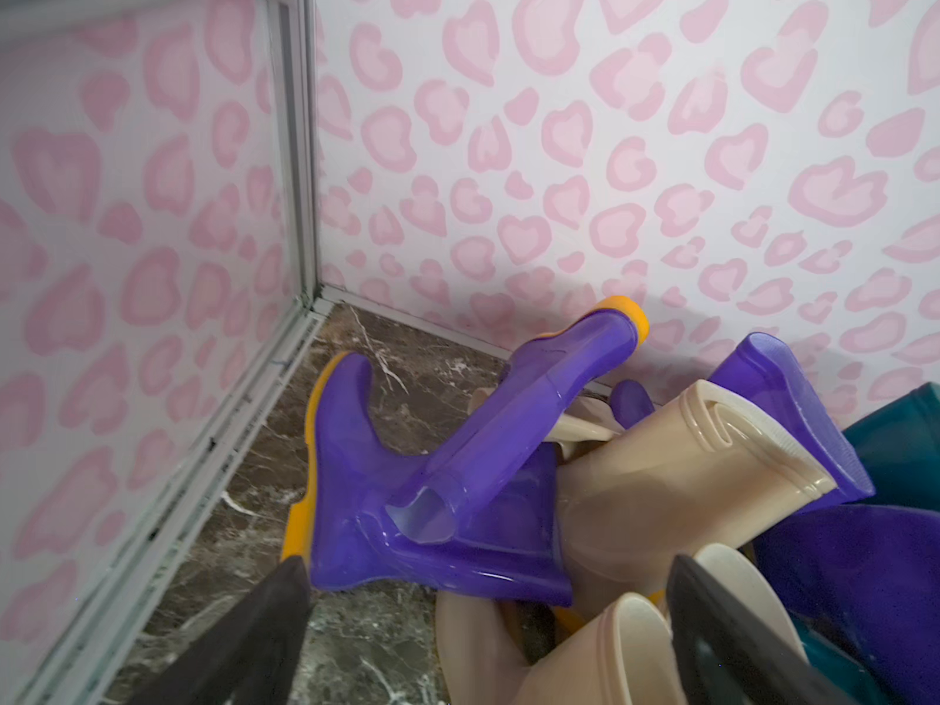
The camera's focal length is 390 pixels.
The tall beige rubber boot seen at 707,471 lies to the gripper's right.
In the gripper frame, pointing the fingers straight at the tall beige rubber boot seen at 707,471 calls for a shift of 18.8 cm right and 14.7 cm down.
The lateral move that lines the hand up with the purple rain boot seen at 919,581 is 33.3 cm right.
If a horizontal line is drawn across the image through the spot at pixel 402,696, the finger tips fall above it.
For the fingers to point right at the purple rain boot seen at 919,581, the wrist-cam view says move down.
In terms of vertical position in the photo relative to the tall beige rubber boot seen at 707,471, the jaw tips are further down.
